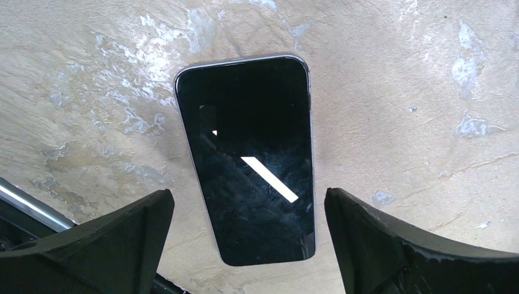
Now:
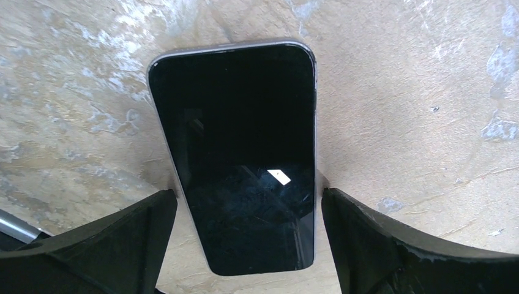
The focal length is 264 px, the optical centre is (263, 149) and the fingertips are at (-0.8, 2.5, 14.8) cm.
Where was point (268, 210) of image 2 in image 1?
[273, 201]
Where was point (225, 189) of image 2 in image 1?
[235, 181]
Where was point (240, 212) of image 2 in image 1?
[248, 203]
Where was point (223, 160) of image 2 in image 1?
[234, 155]
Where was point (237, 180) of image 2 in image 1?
[245, 173]
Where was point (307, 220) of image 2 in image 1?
[308, 211]
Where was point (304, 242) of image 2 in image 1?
[306, 232]
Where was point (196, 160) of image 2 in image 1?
[211, 155]
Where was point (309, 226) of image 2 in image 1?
[310, 217]
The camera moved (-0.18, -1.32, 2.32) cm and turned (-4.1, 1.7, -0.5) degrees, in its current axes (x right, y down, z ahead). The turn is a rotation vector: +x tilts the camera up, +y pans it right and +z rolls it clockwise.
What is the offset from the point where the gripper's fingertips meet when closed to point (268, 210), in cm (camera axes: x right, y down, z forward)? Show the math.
In image 1: (273, 201)
Lens distortion: small
Without the rotation = (273, 201) rotated by (4.1, -1.7, 0.5) degrees = (265, 182)
Shift in y = 182 - 210 = -28 px
Pixels from centre = 182 - 149 = 33 px
Depth = (focal length * move down - pixels from centre * move ahead) / shift = (264 * (-1.32) - 33 * 2.32) / (-28) = (-348.48 - 76.56) / (-28) = -425.04 / (-28) = 15.2 cm
Right of the camera = (x - centre x) * depth / focal length = (268 - 263) * 15.2 / 264 = 0.3 cm
Down from the camera = (y - centre y) * depth / focal length = (210 - 149) * 15.2 / 264 = 3.5 cm
Offset = (right, down, depth) - fingertips = (0.3, 3.5, 15.2) - (-0.8, 2.5, 14.8) = (1.1, 1.0, 0.4) cm
If I closed now, would that point be between the fingertips? yes
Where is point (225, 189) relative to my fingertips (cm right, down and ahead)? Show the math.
In image 1: (235, 181)
Lens distortion: small
Without the rotation = (235, 181) rotated by (4.1, -1.7, 0.5) degrees = (227, 162)
Shift in y = 162 - 189 = -27 px
Pixels from centre = 162 - 149 = 13 px
Depth = (focal length * move down - pixels from centre * move ahead) / shift = (264 * (-1.32) - 13 * 2.32) / (-27) = (-348.48 - 30.16) / (-27) = -378.64 / (-27) = 14.0 cm
Right of the camera = (x - centre x) * depth / focal length = (225 - 263) * 14.0 / 264 = -2.0 cm
Down from the camera = (y - centre y) * depth / focal length = (189 - 149) * 14.0 / 264 = 2.1 cm
Offset = (right, down, depth) - fingertips = (-2.0, 2.1, 14.0) - (-0.8, 2.5, 14.8) = (-1.2, -0.4, -0.8) cm
If I closed now, would that point be between the fingertips? yes
